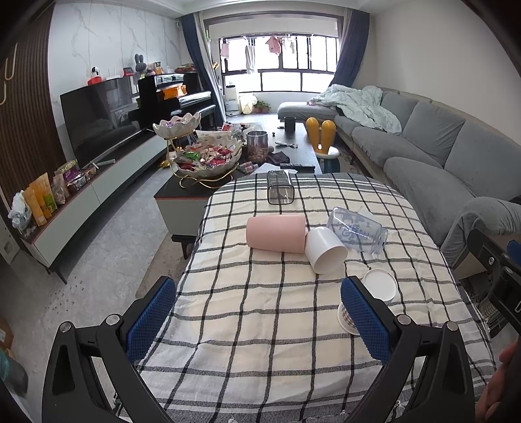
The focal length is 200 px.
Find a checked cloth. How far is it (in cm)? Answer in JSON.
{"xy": [252, 342], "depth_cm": 24.7}
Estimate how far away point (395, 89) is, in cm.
180.8
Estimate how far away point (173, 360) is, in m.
0.215
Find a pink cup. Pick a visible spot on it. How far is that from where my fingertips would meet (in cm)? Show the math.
Where the fingertips would meet: at (257, 273), depth ≈ 13.1 cm
Pink cup: at (272, 232), depth ≈ 34.8 cm
Ahead = object depth - fingertip depth = 34.8 - 13.1 = 21.7 cm
Right of the fingertips ≈ 2.5 cm
Down from the fingertips ≈ -1.4 cm
Straight-line distance = √(ahead² + right² + down²) = √(21.7² + 2.5² + (-1.4)²) = 21.9 cm
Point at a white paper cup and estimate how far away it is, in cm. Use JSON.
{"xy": [326, 253], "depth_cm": 30.2}
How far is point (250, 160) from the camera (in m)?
0.906
